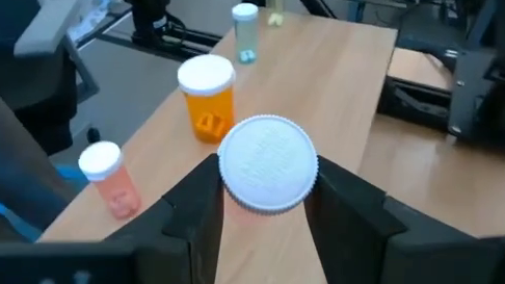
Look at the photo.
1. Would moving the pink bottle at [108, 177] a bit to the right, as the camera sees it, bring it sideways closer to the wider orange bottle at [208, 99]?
Yes
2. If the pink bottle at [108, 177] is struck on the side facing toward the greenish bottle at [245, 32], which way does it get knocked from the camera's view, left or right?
Left
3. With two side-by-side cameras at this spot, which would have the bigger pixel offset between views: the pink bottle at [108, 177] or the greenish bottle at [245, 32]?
The pink bottle
